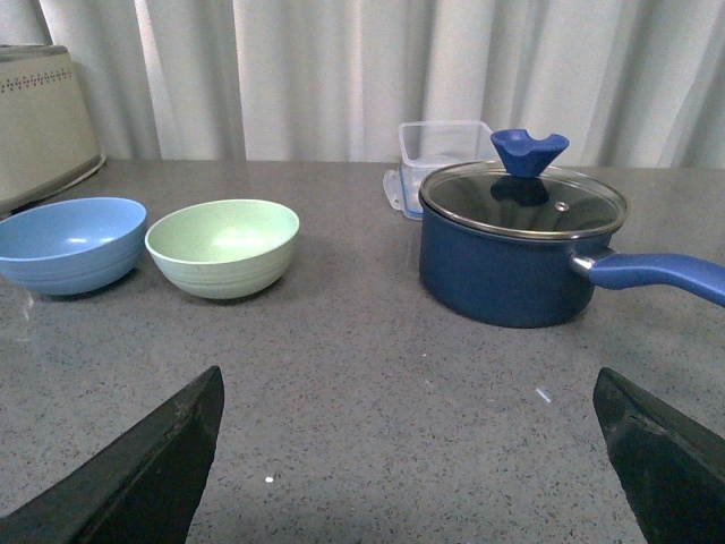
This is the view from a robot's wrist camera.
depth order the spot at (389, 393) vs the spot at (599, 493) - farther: the spot at (389, 393)
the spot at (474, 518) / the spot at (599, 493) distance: 7 cm
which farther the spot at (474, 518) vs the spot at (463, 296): the spot at (463, 296)
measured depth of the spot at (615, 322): 38 cm
